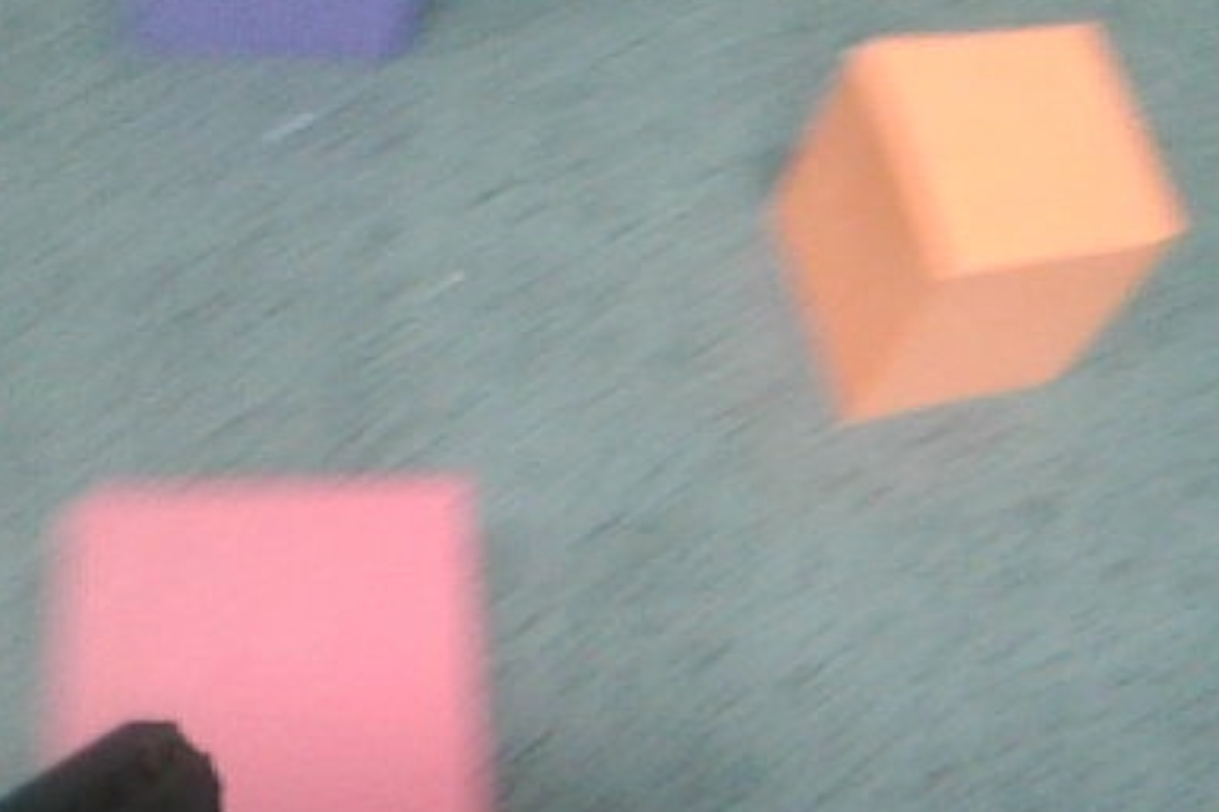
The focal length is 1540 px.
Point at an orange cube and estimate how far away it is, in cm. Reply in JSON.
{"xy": [974, 203], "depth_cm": 32.2}
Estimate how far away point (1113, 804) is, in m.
0.336
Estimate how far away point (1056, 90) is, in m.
0.345
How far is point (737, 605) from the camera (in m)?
0.332
